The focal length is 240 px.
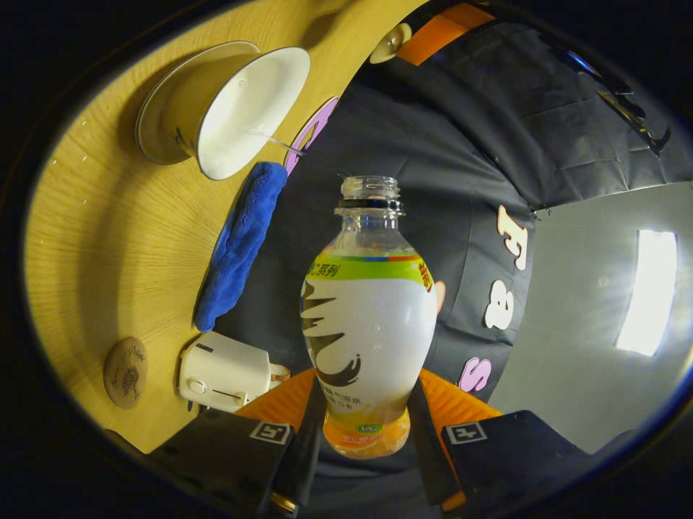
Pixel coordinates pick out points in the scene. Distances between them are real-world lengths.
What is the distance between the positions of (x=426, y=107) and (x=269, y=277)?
941 mm

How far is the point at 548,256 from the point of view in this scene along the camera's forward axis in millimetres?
1373

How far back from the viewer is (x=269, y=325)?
59.6cm

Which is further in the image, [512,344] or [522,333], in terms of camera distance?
[522,333]

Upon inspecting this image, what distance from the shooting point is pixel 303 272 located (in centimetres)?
65.5

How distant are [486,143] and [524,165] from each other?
0.227 metres

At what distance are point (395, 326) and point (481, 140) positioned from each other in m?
1.091

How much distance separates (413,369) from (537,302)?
6.717ft

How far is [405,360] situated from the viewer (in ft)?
0.265

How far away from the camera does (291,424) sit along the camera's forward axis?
0.071 metres

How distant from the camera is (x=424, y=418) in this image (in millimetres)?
72

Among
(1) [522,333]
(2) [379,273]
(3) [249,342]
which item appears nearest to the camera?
(2) [379,273]

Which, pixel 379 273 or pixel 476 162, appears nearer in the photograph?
pixel 379 273

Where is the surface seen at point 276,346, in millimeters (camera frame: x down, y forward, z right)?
(272, 589, -199)

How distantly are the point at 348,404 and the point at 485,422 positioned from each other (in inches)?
2.37

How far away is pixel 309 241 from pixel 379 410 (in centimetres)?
62.3

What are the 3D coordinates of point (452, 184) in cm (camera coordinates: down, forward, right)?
(-36.7, 86.2, 44.2)

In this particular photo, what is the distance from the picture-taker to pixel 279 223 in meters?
0.671

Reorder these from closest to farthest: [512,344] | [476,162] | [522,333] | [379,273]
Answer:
[379,273] < [476,162] < [512,344] < [522,333]

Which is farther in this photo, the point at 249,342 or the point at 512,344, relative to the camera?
the point at 512,344

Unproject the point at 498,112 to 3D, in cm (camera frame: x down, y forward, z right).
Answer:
(-67.8, 59.4, 57.5)

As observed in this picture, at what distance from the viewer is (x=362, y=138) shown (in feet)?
2.500

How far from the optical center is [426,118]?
75.0 centimetres
